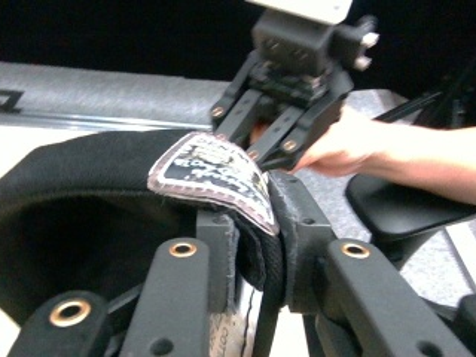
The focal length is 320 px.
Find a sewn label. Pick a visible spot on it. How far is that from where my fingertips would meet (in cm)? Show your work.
Where the fingertips would meet: at (247, 200), depth ≈ 11.4 cm
Sewn label: at (206, 171), depth ≈ 8.7 cm
Forward = object depth - fingertip depth = 8.7 - 11.4 = -2.7 cm
Right of the fingertips ≈ -1.3 cm
Down from the fingertips ≈ -0.9 cm
Straight-line distance = √(forward² + right² + down²) = √((-2.7)² + (-1.3)² + (-0.9)²) = 3.1 cm
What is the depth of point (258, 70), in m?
0.21
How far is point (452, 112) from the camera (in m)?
1.20
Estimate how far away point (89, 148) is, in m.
0.10
